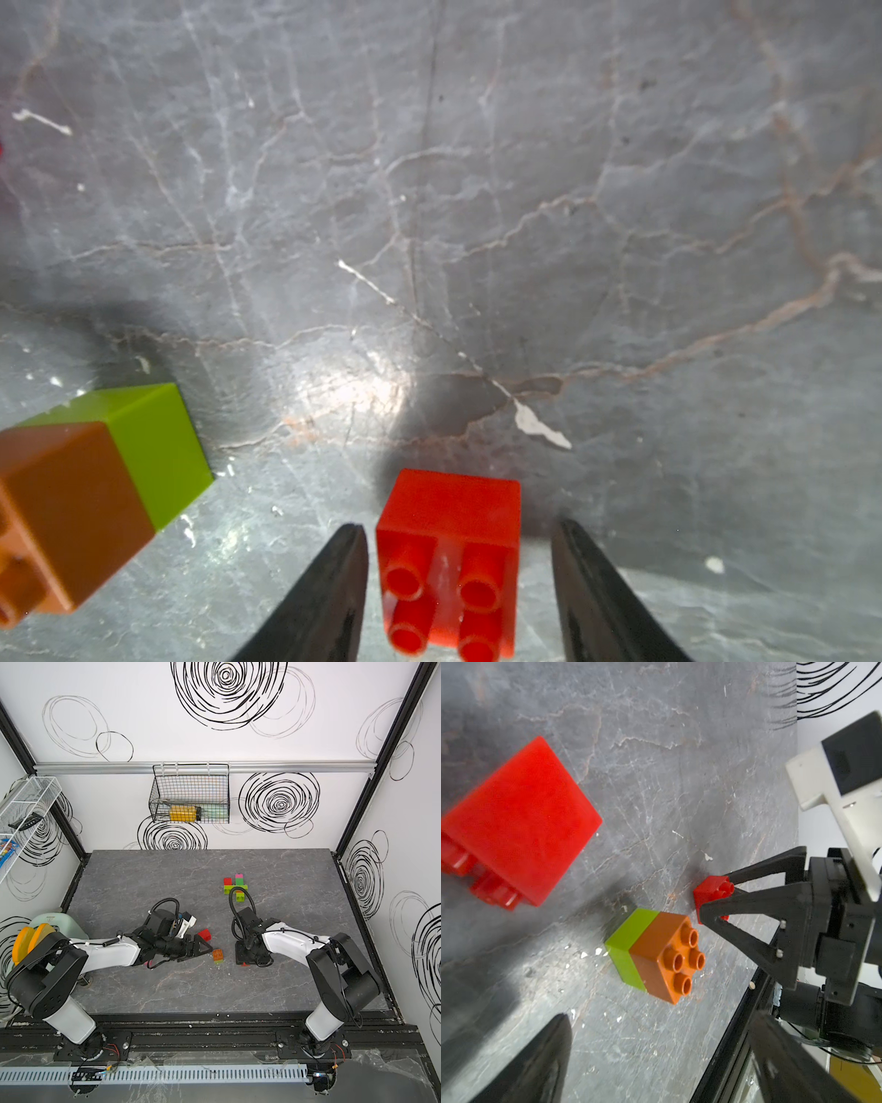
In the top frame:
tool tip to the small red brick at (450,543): 1.5 centimeters
